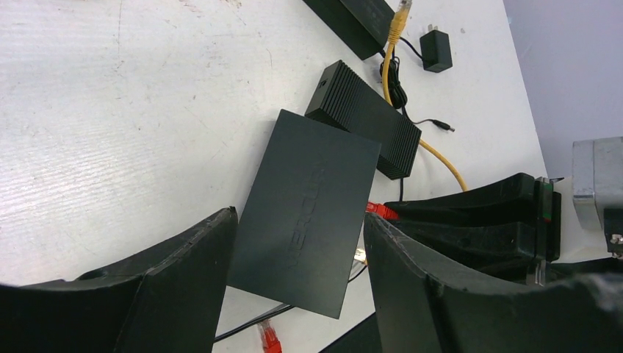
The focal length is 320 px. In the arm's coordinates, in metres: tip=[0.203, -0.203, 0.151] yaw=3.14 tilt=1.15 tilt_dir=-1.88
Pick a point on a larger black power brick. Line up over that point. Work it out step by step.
Larger black power brick: pixel (349, 107)
Where the gripper would land: (209, 224)
Gap right in the image ≈ 0.128 m
Gap up in the image ≈ 0.122 m
Image right, in the arm's axes = (cos(yaw), sin(yaw)) = (cos(3.14), sin(3.14)) = (-1.000, 0.002)
Image up, in the arm's axes = (-sin(yaw), cos(yaw)) = (-0.002, -1.000)
Move = gap right * image right + gap up * image up = 0.128 * (-1.000, 0.002) + 0.122 * (-0.002, -1.000) = (-0.128, -0.122) m
Target = tip + move = (0.203, -0.203) + (-0.128, -0.122) = (0.075, -0.325) m
Length of the move = sqrt((-0.128)^2 + (-0.122)^2) = 0.177 m
Lined up to begin with (within 0.02 m)? 0.177 >= 0.02, so no
